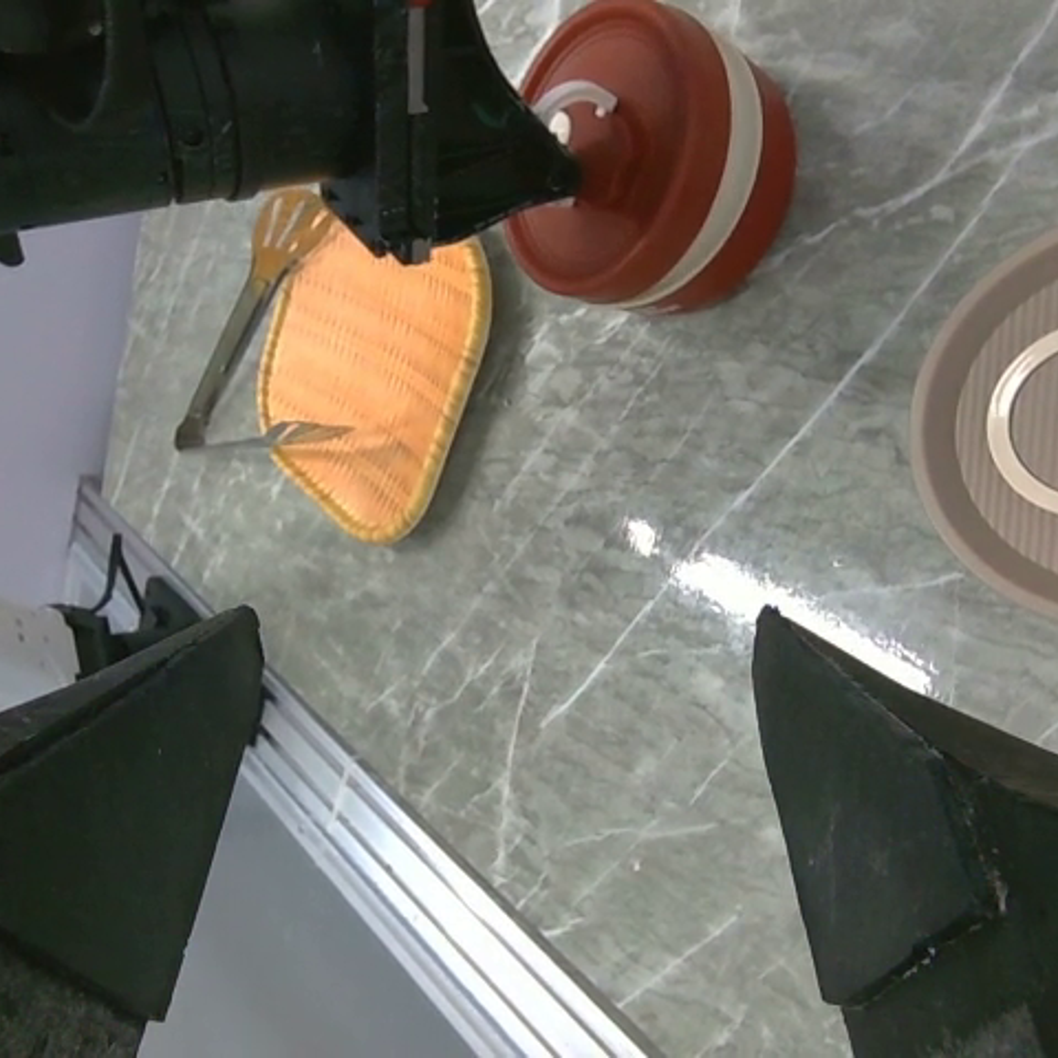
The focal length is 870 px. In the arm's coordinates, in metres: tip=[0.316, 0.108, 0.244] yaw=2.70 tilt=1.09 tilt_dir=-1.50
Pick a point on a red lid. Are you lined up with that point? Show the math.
Red lid: pixel (651, 155)
Going straight down, the gripper lands at: (956, 581)
Gap right in the image ≈ -0.081 m
Gap up in the image ≈ 0.157 m
Image right, in the arm's axes = (cos(yaw), sin(yaw)) = (cos(2.70), sin(2.70)) = (-0.904, 0.427)
Image up, in the arm's axes = (-sin(yaw), cos(yaw)) = (-0.427, -0.904)
Move = gap right × image right + gap up × image up = -0.081 × (-0.904, 0.427) + 0.157 × (-0.427, -0.904) = (0.006, -0.177) m
New position = tip + move = (0.316, 0.108) + (0.006, -0.177) = (0.322, -0.069) m
Distance to move = √(0.006² + (-0.177)²) = 0.177 m
Lined up (within 0.02 m)? 0.177 ≥ 0.02, so no
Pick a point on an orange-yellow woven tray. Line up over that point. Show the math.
Orange-yellow woven tray: pixel (375, 342)
Going straight down, the gripper lands at: (956, 581)
Gap right in the image ≈ -0.337 m
Gap up in the image ≈ 0.136 m
Image right, in the arm's axes = (cos(yaw), sin(yaw)) = (cos(2.70), sin(2.70)) = (-0.904, 0.427)
Image up, in the arm's axes = (-sin(yaw), cos(yaw)) = (-0.427, -0.904)
Move = gap right × image right + gap up × image up = -0.337 × (-0.904, 0.427) + 0.136 × (-0.427, -0.904) = (0.247, -0.267) m
New position = tip + move = (0.316, 0.108) + (0.247, -0.267) = (0.563, -0.159) m
Distance to move = √(0.247² + (-0.267)²) = 0.364 m
Lined up before moving (within 0.02 m)? 0.364 ≥ 0.02, so no
